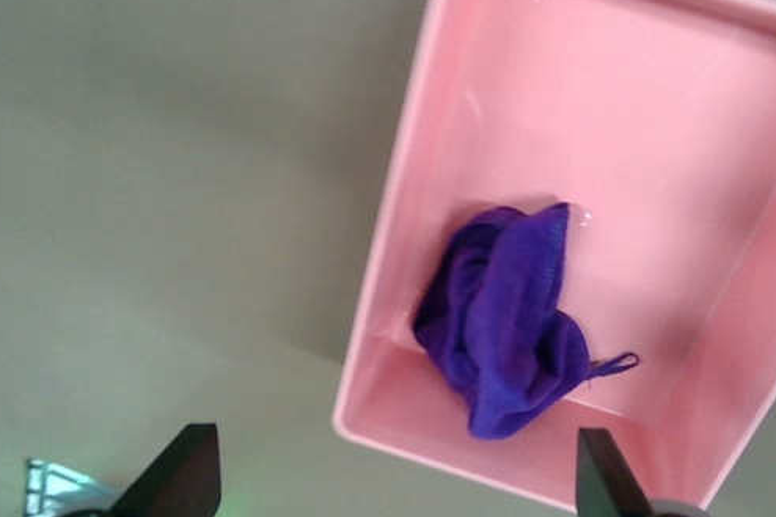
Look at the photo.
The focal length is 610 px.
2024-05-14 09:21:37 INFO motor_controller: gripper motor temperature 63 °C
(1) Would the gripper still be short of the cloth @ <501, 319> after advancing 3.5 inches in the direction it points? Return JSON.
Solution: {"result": true}
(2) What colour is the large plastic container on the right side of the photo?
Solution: Pink
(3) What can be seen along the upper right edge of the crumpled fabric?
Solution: A line of stitching runs along that edge.
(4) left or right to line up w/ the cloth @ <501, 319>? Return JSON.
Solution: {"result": "right"}
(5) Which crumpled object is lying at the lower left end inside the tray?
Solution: A cloth with a hanging loop
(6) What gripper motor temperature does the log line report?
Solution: The log line reports a gripper motor temperature of 63 °C.
